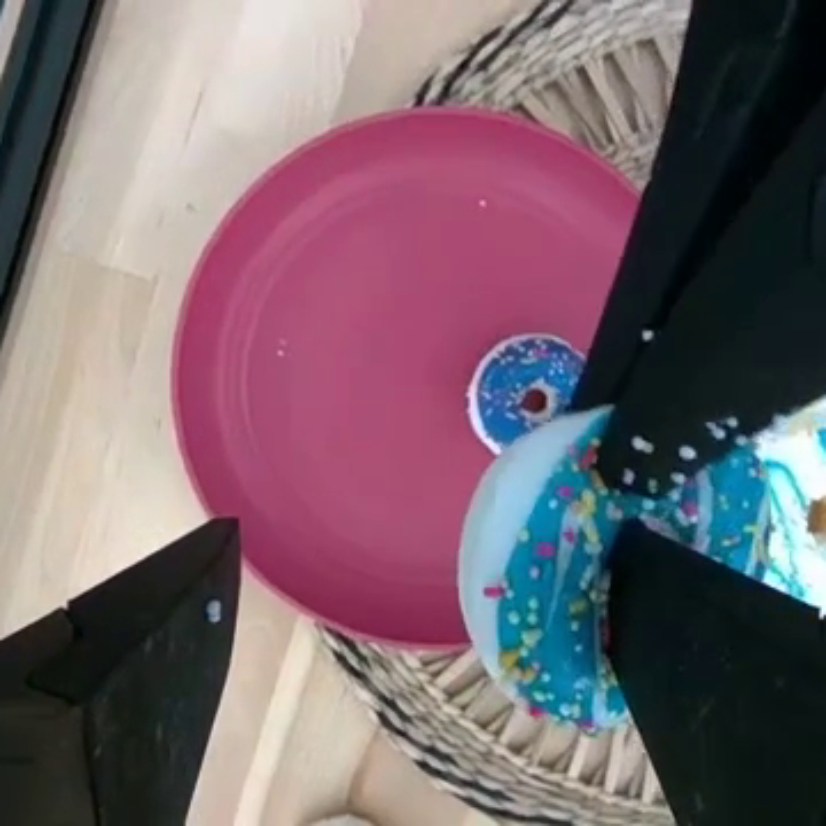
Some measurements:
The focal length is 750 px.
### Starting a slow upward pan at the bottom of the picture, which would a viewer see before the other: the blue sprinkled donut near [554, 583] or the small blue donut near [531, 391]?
The blue sprinkled donut.

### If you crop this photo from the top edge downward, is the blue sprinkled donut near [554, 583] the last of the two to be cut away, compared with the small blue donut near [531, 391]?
Yes.

